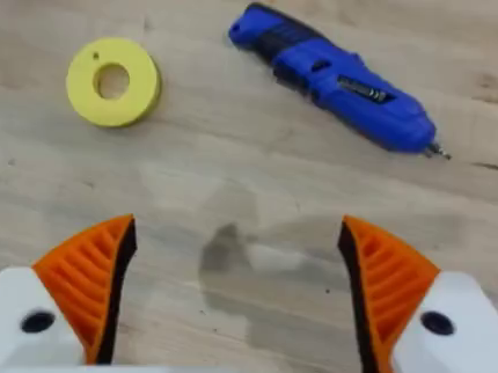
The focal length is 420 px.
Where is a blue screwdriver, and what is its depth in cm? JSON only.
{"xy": [322, 70], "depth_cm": 37.4}
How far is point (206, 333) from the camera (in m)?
0.408
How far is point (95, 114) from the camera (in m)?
0.411
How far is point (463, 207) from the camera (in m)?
0.395
